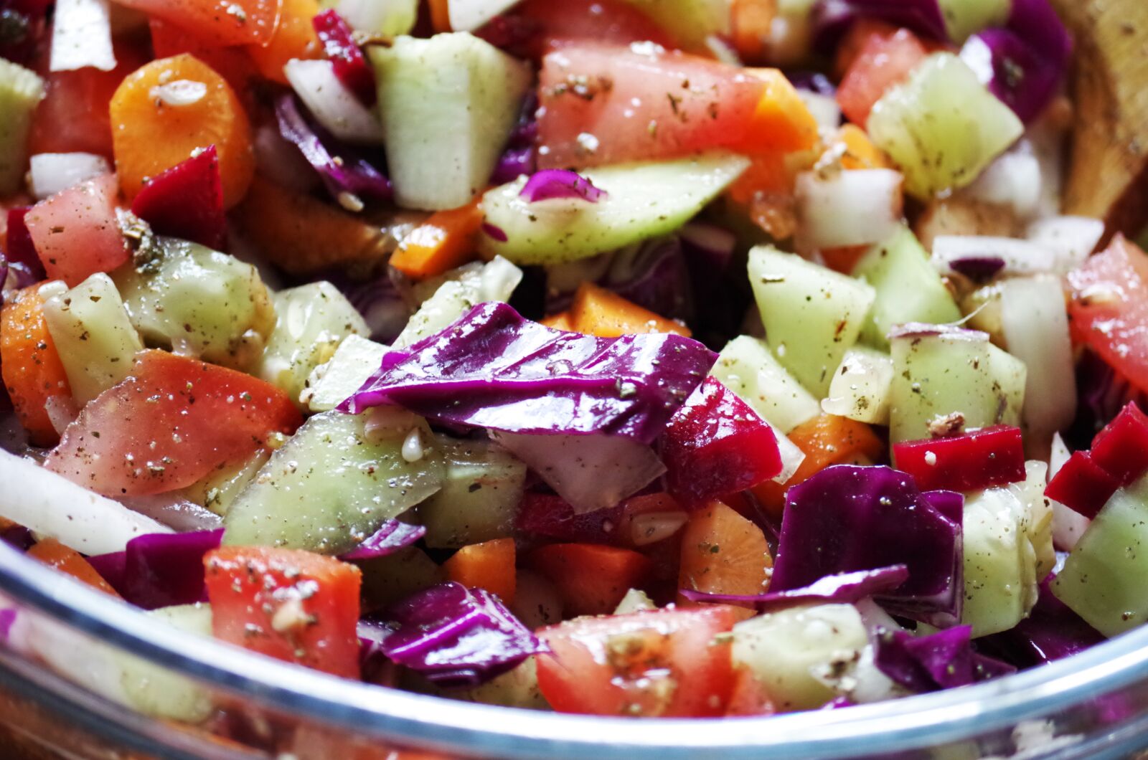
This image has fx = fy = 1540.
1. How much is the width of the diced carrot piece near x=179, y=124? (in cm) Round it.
2 cm
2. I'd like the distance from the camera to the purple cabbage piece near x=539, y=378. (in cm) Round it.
16 cm
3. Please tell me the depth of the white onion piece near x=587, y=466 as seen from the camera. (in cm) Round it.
16 cm
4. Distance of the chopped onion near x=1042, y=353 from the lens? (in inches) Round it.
8 in
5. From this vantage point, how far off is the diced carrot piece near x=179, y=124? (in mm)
185 mm
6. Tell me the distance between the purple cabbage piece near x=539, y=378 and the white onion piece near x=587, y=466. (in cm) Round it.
1 cm
